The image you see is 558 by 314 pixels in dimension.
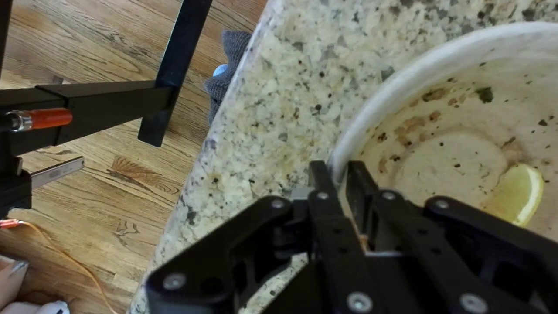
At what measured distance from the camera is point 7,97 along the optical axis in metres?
0.391

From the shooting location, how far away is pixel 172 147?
3.904ft

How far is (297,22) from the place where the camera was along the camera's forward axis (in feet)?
0.698

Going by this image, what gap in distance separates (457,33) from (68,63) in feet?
4.140

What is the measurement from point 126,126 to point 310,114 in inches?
43.66

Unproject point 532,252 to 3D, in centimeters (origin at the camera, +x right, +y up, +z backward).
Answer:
(7.4, -2.8, -9.5)

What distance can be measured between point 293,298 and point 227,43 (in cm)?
31.9

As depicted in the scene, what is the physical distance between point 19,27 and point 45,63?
0.432 feet

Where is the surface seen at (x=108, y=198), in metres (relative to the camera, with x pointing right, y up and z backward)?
(-0.665, -0.156, -1.234)

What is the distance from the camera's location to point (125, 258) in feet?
4.258

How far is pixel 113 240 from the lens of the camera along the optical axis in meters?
1.277

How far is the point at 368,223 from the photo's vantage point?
0.135m

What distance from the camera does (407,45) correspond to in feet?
0.708

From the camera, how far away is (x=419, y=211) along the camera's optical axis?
12.5cm

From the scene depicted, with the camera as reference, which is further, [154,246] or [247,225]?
[154,246]

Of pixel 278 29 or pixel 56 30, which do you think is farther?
pixel 56 30

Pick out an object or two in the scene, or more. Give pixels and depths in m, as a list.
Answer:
- grained wood floor (131,196): 1.234 m
- glossy lemon wedge (516,196): 0.212 m

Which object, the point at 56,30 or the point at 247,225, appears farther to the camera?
the point at 56,30
